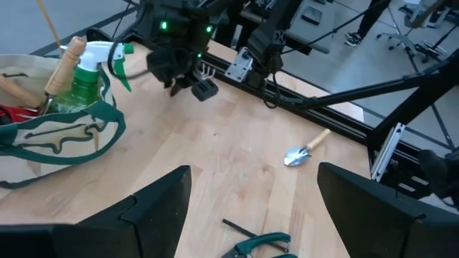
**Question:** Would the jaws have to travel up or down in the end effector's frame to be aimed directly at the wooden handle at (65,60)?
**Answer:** up

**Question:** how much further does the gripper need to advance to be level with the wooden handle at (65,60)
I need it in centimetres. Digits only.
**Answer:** 20.1

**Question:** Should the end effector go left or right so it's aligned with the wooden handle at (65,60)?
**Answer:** left

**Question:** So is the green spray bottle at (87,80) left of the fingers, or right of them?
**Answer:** left

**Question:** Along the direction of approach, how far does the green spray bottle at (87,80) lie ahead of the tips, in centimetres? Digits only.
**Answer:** 22.4

